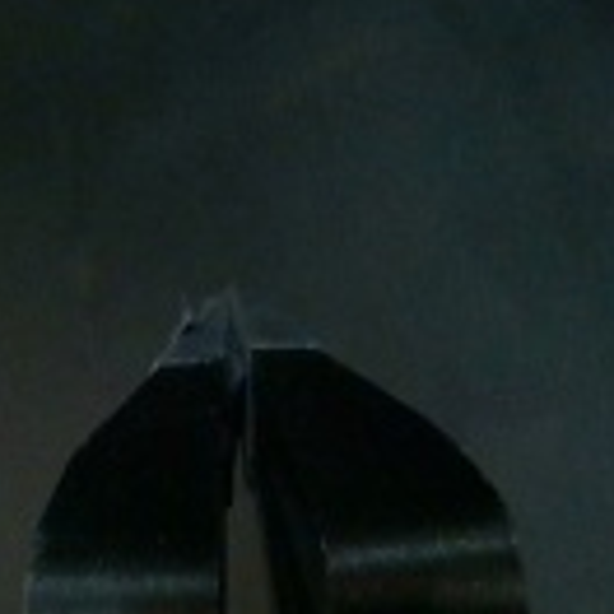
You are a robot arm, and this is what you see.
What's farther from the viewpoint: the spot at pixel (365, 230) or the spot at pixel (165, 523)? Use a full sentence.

Between the spot at pixel (365, 230) and the spot at pixel (165, 523), the one lying at greater depth is the spot at pixel (365, 230).

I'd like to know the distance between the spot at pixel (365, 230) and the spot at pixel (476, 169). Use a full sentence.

The Euclidean distance from the spot at pixel (365, 230) to the spot at pixel (476, 169) measures 4.6 cm.

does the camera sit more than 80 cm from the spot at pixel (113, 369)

No.

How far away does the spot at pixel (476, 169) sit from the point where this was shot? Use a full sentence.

The z-distance from the camera to the spot at pixel (476, 169) is 28.9 cm.

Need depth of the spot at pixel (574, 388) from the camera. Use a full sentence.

In camera coordinates, the spot at pixel (574, 388) has a depth of 26.9 cm.

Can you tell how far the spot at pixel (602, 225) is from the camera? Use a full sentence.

Relative to the camera, the spot at pixel (602, 225) sits at a depth of 27.3 cm.

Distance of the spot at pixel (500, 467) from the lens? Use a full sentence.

The spot at pixel (500, 467) sits 27.3 cm from the camera.

